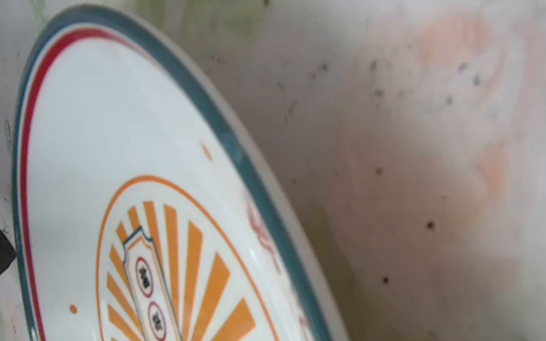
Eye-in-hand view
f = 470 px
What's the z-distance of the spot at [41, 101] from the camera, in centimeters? 16.4 cm
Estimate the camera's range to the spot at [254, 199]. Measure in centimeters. 7.3 cm
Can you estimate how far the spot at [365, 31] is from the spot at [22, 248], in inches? 7.2 in
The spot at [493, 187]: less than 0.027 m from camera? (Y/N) N
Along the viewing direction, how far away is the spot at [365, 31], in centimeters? 8.6 cm
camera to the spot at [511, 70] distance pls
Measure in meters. 0.064 m
